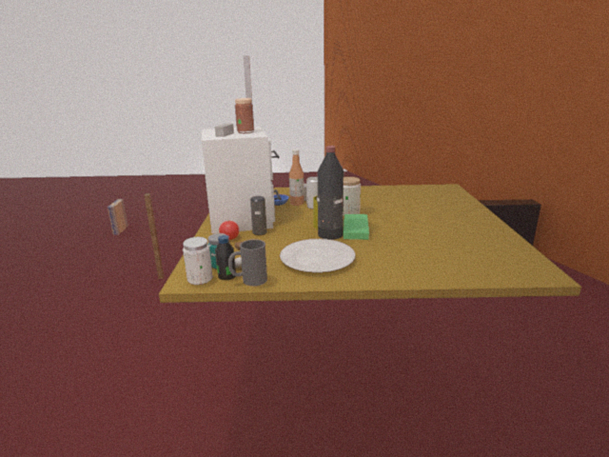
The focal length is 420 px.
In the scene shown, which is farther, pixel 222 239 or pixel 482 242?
pixel 482 242

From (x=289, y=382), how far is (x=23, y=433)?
1215 millimetres

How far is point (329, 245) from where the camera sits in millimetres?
1368

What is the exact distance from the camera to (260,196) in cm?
146.2

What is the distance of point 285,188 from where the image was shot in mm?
2004

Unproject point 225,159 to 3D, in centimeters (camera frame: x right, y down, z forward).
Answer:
(-26.6, -23.4, 141.9)

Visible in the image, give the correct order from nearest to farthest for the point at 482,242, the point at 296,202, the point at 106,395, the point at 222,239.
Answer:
the point at 222,239, the point at 482,242, the point at 296,202, the point at 106,395

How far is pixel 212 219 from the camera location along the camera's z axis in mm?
1487

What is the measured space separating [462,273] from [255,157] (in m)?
0.76

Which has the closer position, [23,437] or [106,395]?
[23,437]

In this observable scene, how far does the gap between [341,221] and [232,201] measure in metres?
0.39

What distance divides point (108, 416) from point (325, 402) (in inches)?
39.92

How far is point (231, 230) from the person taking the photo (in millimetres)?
1417

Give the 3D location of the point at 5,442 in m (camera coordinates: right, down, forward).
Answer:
(-1.306, 0.932, 1.825)

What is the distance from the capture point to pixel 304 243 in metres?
1.38

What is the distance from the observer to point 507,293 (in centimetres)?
112.6

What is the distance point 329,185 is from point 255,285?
16.64 inches

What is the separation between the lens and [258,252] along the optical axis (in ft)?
3.68

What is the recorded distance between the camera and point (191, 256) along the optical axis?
112.8 centimetres

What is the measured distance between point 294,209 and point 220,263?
61.5 cm

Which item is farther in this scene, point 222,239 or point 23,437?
point 23,437

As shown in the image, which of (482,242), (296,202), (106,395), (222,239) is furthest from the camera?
(106,395)

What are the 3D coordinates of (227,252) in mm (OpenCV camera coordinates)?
(-212, 67, 1158)
